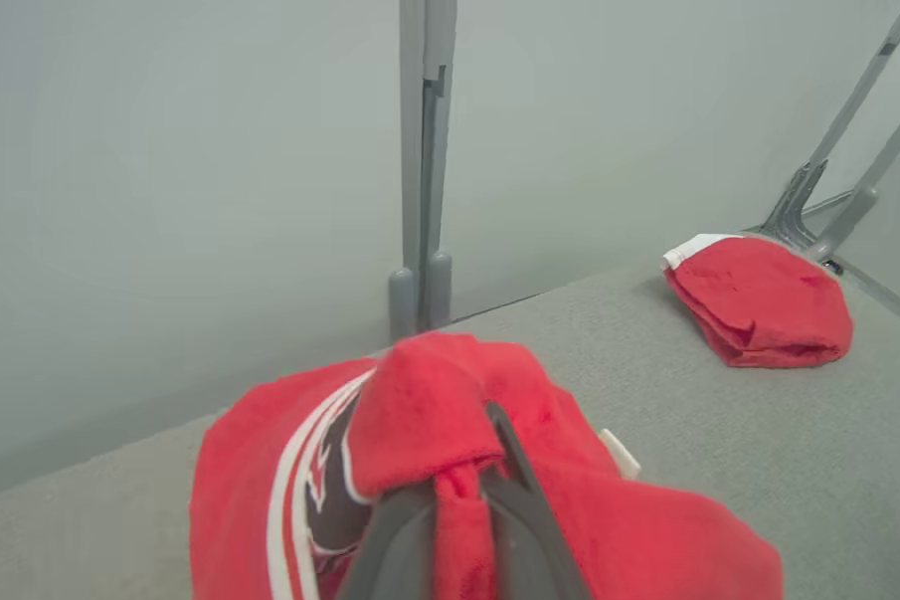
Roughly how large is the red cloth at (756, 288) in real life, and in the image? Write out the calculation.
True size ≈ 14.8 cm
Edges: (729, 236), (797, 366)
Size in pixels = sqrt((797 - 729)^2 + (366 - 236)^2) = 147 px
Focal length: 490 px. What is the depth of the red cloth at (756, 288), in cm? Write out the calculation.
Distance from the camera = focal length * true size / size in pixels = 490 * 14.8 / 147 = 49.3 cm
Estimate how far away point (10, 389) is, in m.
0.52
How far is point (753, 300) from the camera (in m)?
0.47
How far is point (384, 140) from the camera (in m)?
0.56
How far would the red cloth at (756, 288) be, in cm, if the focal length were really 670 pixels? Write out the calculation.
Distance from the camera = focal length * true size / size in pixels = 670 * 14.8 / 147 = 67.5 cm
